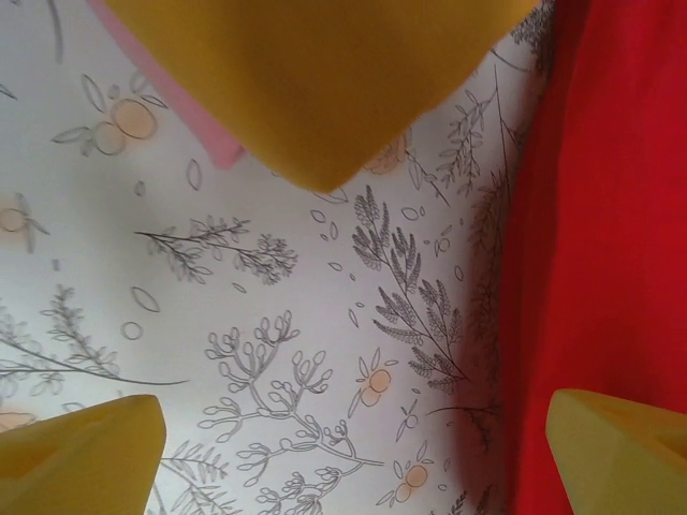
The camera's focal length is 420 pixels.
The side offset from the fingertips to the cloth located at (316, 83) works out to 9 mm to the left.
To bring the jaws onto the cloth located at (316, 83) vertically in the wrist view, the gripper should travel 66 mm up.
